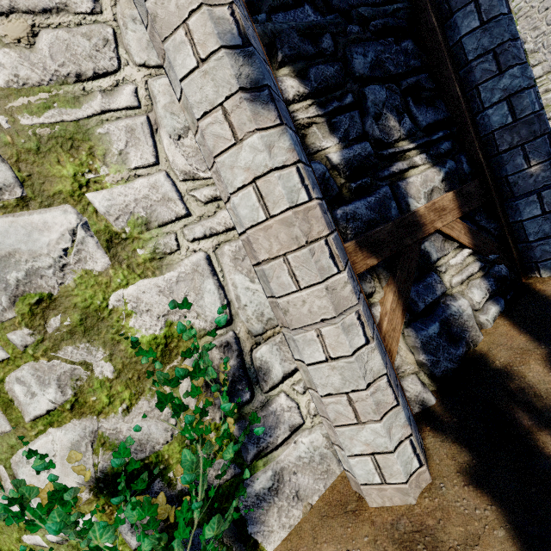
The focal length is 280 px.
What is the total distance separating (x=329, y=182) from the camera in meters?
2.47

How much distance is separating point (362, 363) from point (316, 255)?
0.77m

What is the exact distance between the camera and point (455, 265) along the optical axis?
9.44 feet

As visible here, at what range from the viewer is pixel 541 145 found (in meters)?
2.77

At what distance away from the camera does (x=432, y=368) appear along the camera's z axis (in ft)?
8.26

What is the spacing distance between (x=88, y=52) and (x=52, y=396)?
2.23m

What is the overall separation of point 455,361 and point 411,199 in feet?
5.25

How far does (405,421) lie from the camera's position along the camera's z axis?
6.21ft

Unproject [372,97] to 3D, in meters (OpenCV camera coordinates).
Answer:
(0.94, -1.72, 2.67)

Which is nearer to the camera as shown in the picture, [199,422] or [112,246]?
[199,422]

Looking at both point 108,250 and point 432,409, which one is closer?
point 108,250

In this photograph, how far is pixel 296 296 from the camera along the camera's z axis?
5.86ft

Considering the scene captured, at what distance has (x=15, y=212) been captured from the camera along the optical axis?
64.9 inches

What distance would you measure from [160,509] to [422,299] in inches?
101

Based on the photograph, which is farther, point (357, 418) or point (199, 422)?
point (357, 418)

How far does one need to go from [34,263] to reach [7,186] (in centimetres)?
48

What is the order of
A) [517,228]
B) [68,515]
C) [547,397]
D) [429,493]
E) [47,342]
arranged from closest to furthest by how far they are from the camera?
[68,515], [47,342], [429,493], [547,397], [517,228]

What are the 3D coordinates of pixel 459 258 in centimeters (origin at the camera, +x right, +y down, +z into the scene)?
(191, -17, 287)

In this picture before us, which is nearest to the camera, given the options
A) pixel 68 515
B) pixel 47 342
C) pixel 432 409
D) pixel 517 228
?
pixel 68 515

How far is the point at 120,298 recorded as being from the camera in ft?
5.98

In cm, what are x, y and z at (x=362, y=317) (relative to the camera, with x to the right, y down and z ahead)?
(58, 27, 181)

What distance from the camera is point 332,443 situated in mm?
2139

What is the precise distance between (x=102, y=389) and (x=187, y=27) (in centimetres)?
225
